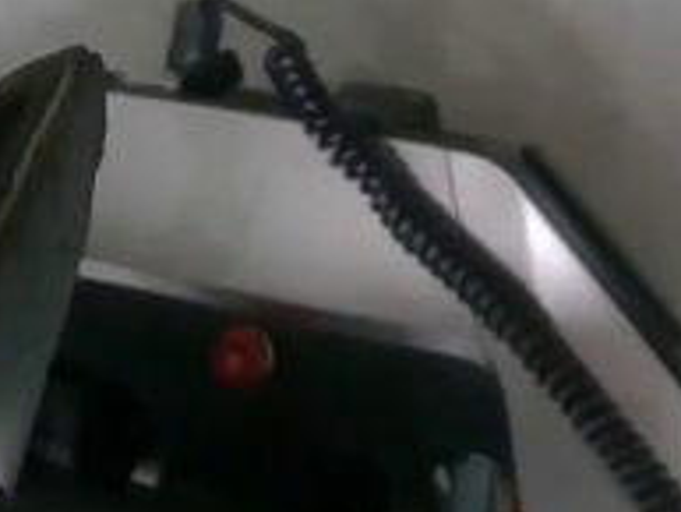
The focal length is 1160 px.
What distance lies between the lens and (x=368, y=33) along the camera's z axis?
0.766 meters

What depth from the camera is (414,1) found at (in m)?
0.751

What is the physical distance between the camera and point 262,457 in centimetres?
66.1

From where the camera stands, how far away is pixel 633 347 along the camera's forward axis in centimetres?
55.0

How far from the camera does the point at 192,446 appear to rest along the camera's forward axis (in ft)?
2.202

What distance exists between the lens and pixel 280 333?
63.2 centimetres

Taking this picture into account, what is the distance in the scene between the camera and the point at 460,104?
0.750 meters

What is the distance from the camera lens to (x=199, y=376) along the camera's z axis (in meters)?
0.658

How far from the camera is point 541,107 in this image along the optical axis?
28.87 inches
